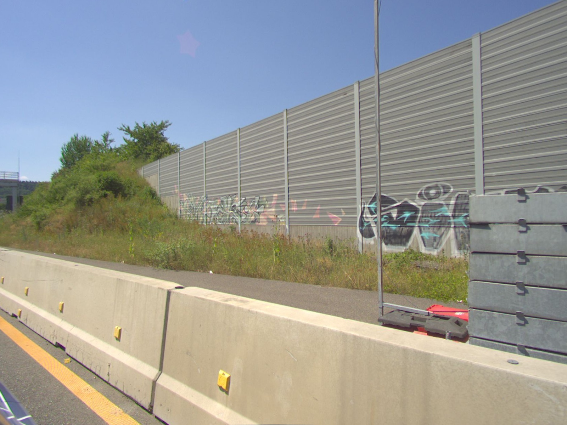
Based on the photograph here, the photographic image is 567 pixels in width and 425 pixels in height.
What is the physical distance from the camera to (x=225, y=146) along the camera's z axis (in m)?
19.8

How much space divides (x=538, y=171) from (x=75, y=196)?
25.1 m

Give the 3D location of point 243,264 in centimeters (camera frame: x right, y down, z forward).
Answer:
(-100, 125, 881)

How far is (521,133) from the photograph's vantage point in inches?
340

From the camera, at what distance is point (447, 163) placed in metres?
9.99

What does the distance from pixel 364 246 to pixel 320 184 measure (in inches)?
121

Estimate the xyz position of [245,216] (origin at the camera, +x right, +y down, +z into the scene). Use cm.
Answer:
(-196, 20, 1830)

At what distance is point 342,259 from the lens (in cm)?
973

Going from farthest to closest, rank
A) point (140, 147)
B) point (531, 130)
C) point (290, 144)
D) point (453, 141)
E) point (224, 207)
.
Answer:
point (140, 147) > point (224, 207) > point (290, 144) > point (453, 141) > point (531, 130)

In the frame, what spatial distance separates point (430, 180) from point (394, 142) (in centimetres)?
172

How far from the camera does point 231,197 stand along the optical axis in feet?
63.0

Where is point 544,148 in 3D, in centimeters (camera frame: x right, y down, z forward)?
(598, -143, 822)

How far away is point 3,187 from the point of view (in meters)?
46.7

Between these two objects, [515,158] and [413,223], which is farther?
[413,223]

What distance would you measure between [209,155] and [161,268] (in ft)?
39.6

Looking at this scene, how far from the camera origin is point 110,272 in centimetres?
999

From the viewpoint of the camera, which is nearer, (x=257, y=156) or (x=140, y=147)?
(x=257, y=156)

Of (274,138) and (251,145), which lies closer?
(274,138)

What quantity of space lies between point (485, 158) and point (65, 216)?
2399 centimetres

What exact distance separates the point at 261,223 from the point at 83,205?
15.4m

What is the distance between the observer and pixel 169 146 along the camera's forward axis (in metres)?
40.4

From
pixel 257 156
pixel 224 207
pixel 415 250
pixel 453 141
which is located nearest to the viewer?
pixel 453 141

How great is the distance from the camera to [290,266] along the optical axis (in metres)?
9.23
